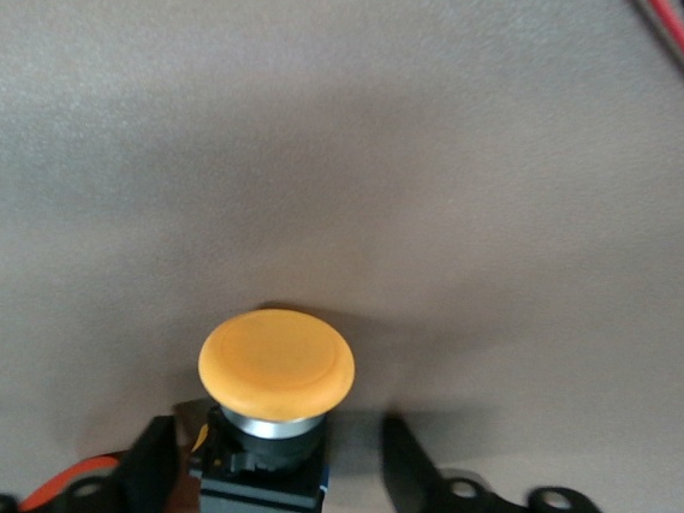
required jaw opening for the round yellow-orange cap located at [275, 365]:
1.5 in
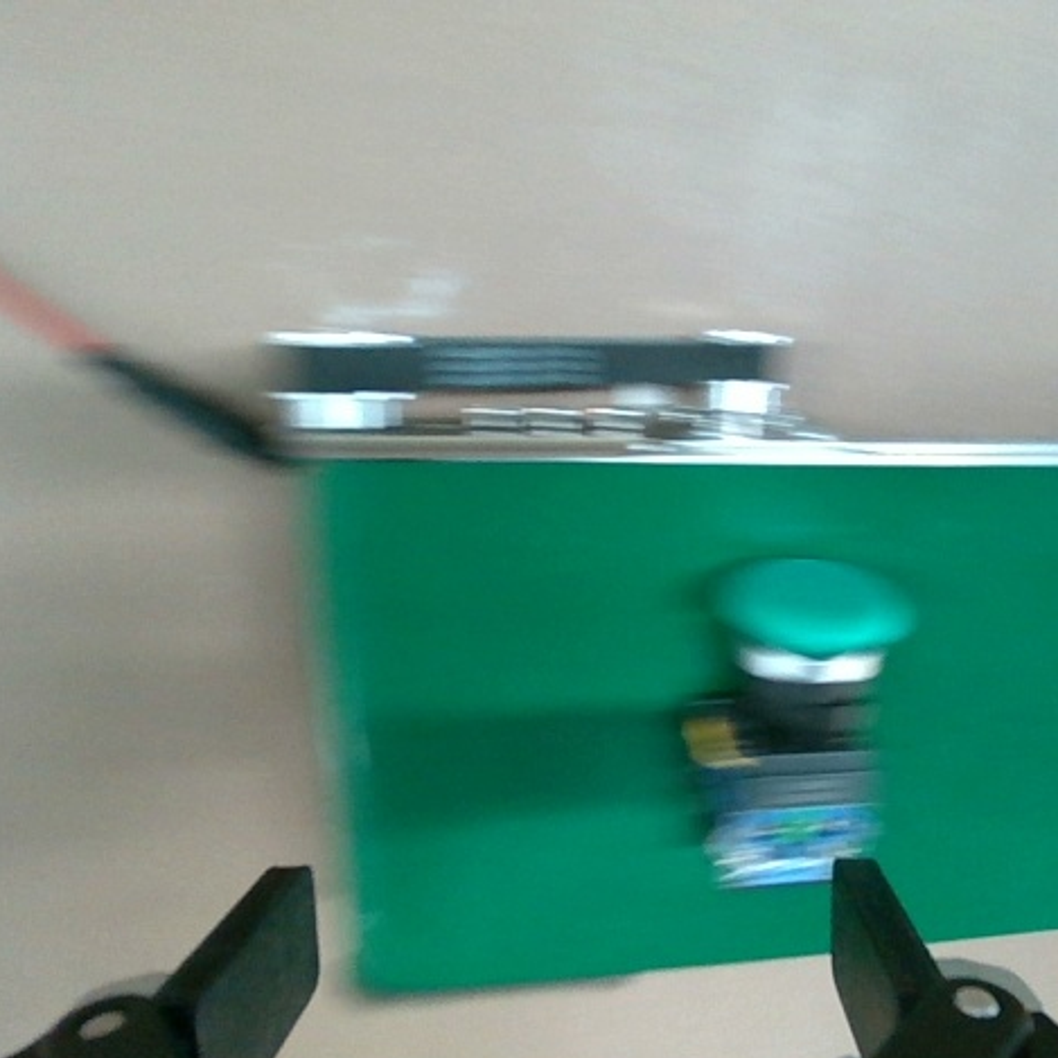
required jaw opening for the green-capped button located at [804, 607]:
0.9 in
